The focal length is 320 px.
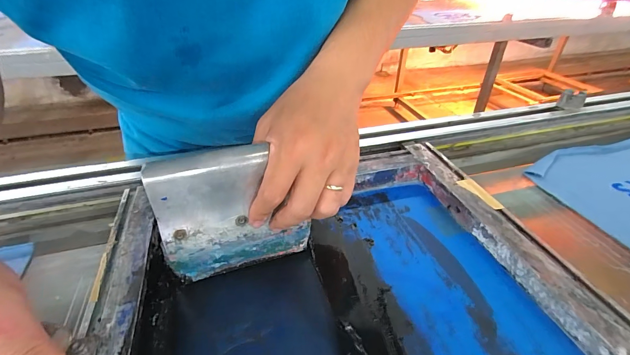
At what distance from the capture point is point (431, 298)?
0.283 m

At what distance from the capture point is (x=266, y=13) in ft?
0.860

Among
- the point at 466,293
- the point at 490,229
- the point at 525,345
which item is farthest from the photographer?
the point at 490,229

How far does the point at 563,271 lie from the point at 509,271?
4.1cm

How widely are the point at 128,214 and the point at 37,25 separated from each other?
0.595ft

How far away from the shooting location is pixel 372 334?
0.825ft

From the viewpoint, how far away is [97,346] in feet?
0.716

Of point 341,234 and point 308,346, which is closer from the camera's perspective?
point 308,346

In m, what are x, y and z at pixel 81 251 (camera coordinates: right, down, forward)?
(-0.243, 0.077, 0.327)

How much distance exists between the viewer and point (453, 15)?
63.28 inches

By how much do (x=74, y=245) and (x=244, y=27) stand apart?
0.998 feet

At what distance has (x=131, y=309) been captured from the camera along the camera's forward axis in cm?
24.3

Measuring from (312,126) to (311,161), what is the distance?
2.8 centimetres

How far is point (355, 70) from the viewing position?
0.938 feet

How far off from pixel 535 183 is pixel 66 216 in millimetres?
592

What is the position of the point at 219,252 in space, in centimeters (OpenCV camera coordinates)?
(-8.8, 6.9, 29.0)

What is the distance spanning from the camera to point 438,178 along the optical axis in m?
0.389

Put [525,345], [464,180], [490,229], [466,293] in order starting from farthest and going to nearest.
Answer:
[464,180] > [490,229] > [466,293] > [525,345]

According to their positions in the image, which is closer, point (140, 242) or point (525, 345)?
point (525, 345)

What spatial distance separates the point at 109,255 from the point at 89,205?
0.429ft

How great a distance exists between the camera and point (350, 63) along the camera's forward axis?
0.282 metres

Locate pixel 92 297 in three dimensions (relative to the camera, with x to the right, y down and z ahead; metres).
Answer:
(-0.177, 0.096, 0.251)

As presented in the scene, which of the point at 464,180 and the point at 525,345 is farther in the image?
the point at 464,180
